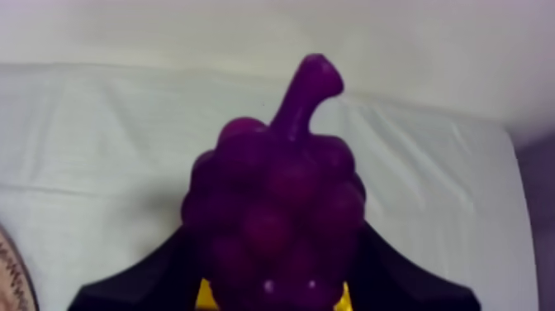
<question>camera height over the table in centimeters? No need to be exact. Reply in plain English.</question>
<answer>The camera is 40cm above the table.</answer>
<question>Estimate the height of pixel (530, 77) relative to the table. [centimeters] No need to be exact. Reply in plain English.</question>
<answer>Pixel (530, 77) is 15cm above the table.</answer>
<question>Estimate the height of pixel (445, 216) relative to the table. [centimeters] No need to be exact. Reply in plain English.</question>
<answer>Pixel (445, 216) is 0cm above the table.</answer>
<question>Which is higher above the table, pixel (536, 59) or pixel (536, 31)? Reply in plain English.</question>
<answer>The one that's higher is pixel (536, 31).</answer>
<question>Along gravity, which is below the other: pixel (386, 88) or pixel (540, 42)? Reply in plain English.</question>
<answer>Of pixel (386, 88) and pixel (540, 42), pixel (386, 88) is lower.</answer>
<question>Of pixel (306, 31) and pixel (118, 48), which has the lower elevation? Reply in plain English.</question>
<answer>Of pixel (306, 31) and pixel (118, 48), pixel (118, 48) is lower.</answer>
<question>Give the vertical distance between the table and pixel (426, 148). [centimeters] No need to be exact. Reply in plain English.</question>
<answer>Measured up from the table, pixel (426, 148) is at 0cm.</answer>
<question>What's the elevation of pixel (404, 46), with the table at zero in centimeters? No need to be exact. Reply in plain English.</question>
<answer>Measured up from the table, pixel (404, 46) is at 11cm.</answer>
